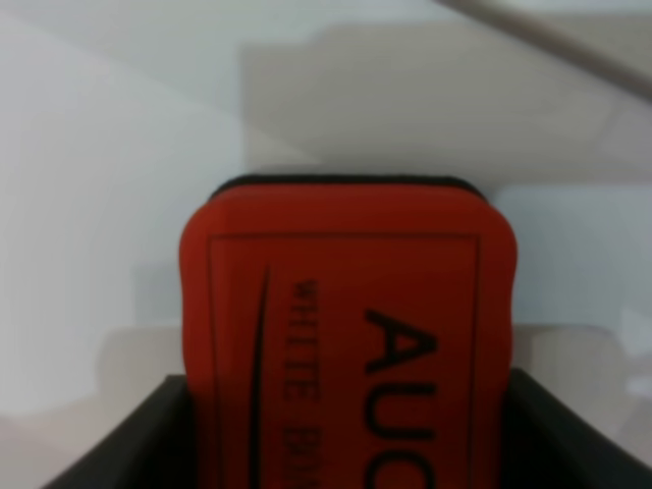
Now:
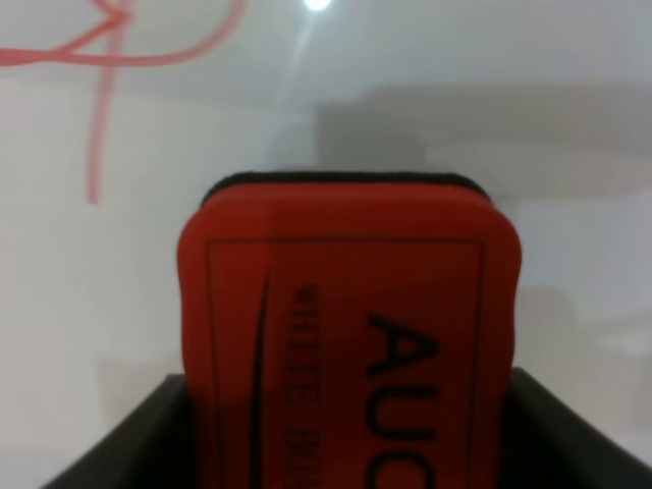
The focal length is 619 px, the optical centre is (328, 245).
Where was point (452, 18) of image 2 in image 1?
out of view
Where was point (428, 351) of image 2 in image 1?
moved
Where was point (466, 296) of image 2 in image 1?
moved
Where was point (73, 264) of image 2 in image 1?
out of view
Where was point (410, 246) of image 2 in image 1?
moved
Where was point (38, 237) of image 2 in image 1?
out of view
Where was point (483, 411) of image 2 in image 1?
moved
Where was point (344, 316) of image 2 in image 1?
moved
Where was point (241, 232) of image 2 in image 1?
moved
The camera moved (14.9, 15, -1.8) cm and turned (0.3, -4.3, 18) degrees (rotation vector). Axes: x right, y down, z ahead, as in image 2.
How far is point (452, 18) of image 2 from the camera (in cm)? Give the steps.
Same point in image 1: out of view, so can't triangulate
Estimated depth ≈ 16.7 cm
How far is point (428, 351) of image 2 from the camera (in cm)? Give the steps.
Same point in image 1: it moved, so can't triangulate
Estimated depth ≈ 11.9 cm
